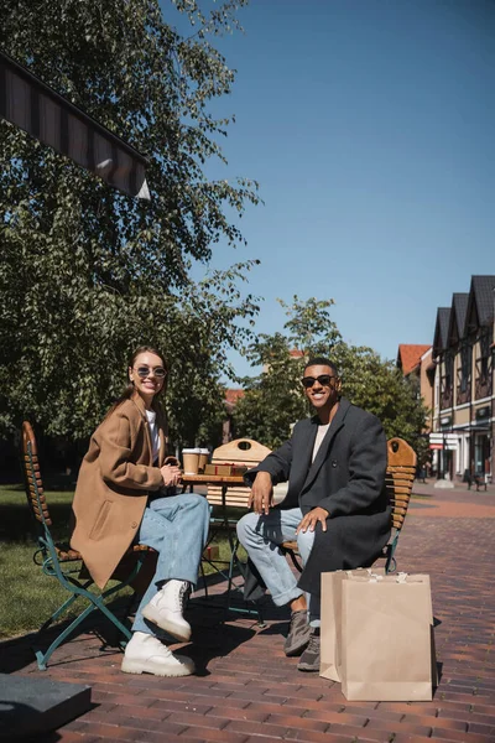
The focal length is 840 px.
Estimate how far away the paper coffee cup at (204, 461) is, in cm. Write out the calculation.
Opposite edges: (205, 448), (203, 472)
Real size ≈ 16.3 cm
Size in pixels = sqrt((205 - 203)^2 + (472 - 448)^2) = 24 px
Distance from the camera = focal length * real size / size in pixels = 840 * 16.3 / 24 = 570.5 cm
